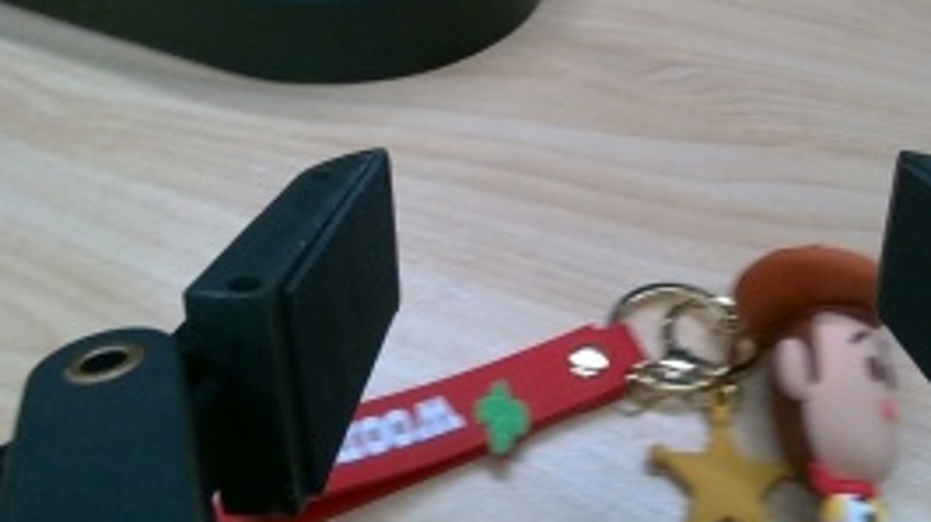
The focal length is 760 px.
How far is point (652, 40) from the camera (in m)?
0.265
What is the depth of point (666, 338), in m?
0.173
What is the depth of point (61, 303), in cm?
17.0
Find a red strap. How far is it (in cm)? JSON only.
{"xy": [414, 436], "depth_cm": 14.6}
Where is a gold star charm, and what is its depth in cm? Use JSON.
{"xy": [729, 481], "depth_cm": 15.0}
